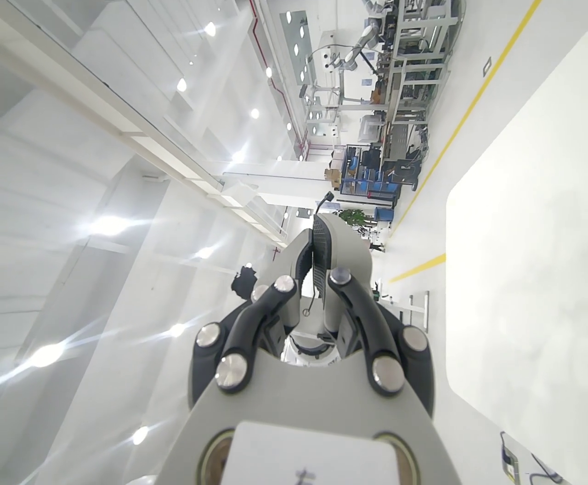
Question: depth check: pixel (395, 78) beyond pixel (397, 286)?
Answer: no

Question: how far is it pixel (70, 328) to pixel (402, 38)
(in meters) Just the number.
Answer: 6.86

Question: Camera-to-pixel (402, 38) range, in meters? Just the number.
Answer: 3.19

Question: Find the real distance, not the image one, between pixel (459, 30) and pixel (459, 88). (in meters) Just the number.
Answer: 0.94

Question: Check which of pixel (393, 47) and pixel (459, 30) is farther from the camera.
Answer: pixel (393, 47)

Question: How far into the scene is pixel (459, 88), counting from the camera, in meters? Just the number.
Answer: 2.51

